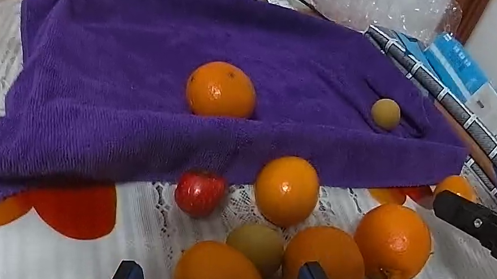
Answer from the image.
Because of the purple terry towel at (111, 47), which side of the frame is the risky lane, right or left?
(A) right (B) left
B
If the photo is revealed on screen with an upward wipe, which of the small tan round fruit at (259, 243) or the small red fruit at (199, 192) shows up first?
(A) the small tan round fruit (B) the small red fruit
A
